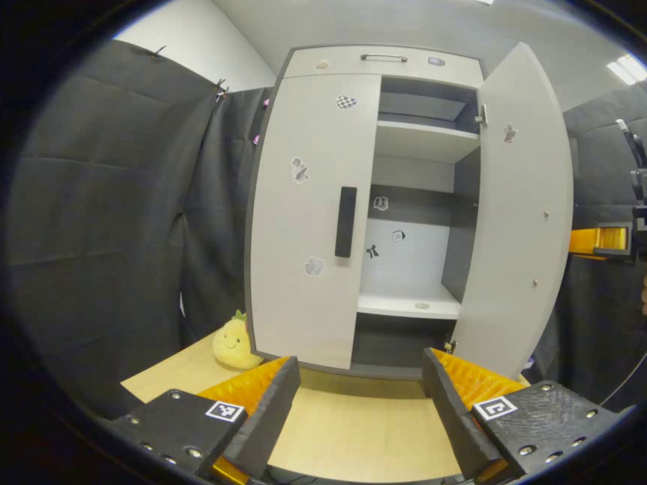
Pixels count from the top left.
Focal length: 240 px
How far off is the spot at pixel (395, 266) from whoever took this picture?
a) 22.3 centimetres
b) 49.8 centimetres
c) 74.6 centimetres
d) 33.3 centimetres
c

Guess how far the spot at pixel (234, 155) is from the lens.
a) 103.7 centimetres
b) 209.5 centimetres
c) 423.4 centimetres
a

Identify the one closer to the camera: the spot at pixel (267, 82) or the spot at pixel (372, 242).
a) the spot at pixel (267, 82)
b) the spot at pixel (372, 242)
b

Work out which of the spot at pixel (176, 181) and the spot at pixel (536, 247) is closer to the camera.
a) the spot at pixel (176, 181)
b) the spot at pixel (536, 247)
b

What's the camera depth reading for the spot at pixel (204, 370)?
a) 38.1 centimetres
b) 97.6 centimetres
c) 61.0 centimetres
c

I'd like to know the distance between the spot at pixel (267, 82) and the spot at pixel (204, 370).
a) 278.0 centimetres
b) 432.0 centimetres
a

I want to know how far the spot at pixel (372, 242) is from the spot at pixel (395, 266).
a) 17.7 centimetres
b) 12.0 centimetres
b

